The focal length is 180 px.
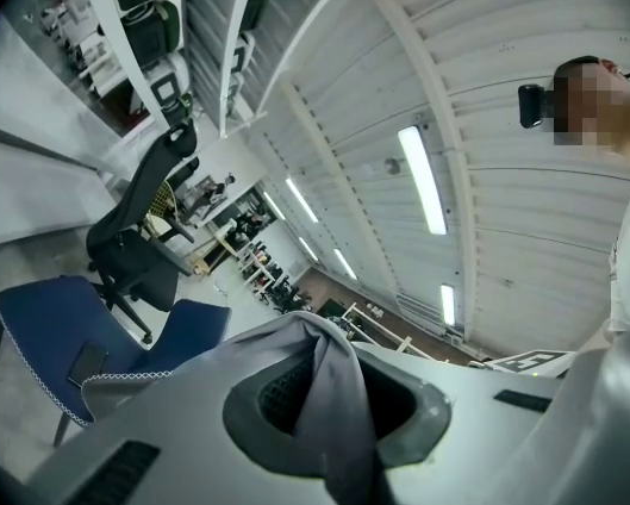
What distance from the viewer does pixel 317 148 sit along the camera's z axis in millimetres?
2704

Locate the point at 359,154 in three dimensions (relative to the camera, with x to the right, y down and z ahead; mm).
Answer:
(631, -1454, 2407)

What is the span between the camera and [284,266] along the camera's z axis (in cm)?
497.3

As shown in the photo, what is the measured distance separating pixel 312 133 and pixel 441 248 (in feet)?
8.788

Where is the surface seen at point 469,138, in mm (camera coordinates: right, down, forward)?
(1371, -1040, 1123)

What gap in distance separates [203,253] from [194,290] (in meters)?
0.504

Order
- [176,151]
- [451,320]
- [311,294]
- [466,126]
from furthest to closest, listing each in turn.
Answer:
[311,294]
[451,320]
[466,126]
[176,151]

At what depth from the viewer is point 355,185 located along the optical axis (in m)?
2.988

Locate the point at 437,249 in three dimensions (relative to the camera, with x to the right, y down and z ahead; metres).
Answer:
(1.885, -0.047, 2.418)

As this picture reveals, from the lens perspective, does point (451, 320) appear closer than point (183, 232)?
No

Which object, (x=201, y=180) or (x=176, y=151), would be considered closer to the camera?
(x=176, y=151)

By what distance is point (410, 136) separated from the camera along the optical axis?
1.296m

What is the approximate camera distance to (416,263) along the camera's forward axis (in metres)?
3.124

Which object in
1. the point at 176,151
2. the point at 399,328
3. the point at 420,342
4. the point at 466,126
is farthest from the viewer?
the point at 399,328

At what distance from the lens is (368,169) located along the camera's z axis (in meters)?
2.070

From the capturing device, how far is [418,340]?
12.038 ft

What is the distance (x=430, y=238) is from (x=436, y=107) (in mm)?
1845

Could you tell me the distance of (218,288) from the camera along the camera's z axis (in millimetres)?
2869

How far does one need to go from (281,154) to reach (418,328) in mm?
5536

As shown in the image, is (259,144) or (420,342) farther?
(259,144)

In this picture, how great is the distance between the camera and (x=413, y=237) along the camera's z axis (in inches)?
106.38

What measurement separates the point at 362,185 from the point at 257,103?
200.5 centimetres

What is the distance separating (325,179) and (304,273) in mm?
2793
